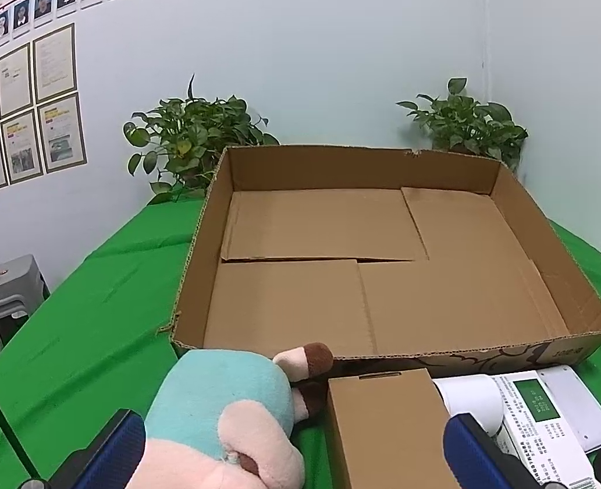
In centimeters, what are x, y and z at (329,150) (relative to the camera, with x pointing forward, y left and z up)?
(50.4, -4.2, 13.6)

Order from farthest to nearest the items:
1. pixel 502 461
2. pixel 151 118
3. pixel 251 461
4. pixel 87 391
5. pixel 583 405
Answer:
pixel 151 118 → pixel 87 391 → pixel 583 405 → pixel 251 461 → pixel 502 461

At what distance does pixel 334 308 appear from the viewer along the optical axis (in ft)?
1.16

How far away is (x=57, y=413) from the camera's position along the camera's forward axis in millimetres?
262

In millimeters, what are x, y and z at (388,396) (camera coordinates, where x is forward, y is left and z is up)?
(217, -59, -99)

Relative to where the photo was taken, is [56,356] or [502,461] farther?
[56,356]

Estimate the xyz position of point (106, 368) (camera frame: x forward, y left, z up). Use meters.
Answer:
(0.326, 0.209, -0.126)

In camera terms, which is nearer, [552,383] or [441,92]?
[552,383]

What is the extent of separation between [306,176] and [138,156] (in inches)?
26.78

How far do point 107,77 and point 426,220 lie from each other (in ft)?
4.16

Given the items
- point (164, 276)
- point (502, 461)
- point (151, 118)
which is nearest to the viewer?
point (502, 461)

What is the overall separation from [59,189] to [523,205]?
1.57 m

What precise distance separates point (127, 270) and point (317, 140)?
919 millimetres

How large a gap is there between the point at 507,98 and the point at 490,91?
0.12 m

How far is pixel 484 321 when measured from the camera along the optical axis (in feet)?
1.16

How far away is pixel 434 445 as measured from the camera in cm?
17.7

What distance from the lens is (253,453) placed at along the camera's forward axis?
14.8cm

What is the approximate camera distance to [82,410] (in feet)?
0.89

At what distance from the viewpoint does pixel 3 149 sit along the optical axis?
1155mm

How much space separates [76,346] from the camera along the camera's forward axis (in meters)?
0.36

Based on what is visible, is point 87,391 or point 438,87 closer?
point 87,391

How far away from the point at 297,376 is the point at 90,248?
1450 mm

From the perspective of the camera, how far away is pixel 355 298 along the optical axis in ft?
1.20
